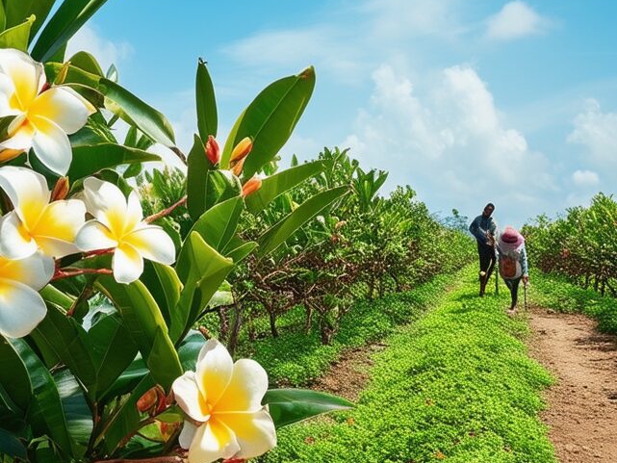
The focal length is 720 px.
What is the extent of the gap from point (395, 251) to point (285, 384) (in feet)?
17.1

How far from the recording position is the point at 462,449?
180 inches

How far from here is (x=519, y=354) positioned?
26.4 feet

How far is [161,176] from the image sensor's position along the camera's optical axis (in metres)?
6.74

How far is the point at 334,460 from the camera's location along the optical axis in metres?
4.68

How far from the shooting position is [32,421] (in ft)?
2.32

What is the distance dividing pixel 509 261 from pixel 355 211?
14.1 feet

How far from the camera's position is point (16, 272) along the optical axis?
1.78ft

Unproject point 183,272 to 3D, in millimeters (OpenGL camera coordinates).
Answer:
(-137, -45, -777)

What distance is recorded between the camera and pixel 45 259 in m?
0.55

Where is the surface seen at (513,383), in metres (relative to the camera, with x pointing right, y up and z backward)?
(1.77, -1.32, -6.50)

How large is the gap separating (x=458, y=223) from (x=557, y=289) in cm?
3800

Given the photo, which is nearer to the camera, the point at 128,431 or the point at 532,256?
the point at 128,431

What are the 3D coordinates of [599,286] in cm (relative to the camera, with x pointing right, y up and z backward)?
(726, -136, -1889)

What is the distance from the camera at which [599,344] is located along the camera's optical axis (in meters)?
9.86

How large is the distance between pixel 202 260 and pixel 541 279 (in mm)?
22053

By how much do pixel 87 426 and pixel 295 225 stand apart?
353mm

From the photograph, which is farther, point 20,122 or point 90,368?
point 90,368

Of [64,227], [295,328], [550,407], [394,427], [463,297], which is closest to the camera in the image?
[64,227]

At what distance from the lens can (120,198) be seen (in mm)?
635

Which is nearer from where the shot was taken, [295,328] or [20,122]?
[20,122]

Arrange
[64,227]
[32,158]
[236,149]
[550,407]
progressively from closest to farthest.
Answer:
[64,227], [32,158], [236,149], [550,407]

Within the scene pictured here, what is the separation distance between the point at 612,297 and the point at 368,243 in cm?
774
